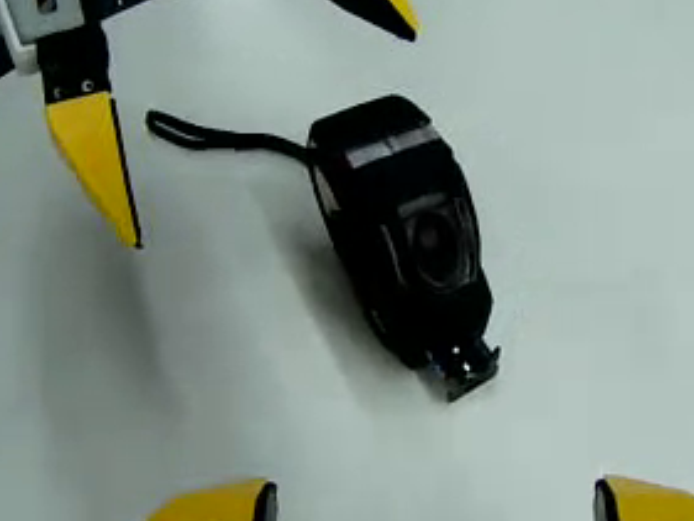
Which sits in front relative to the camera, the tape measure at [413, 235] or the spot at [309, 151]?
The tape measure at [413, 235]

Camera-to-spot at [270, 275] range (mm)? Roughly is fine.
About 252 mm

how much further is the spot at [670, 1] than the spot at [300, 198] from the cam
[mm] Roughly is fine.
About 101 mm

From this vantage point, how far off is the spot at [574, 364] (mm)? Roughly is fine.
About 200 mm

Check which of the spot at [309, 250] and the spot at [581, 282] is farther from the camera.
The spot at [309, 250]

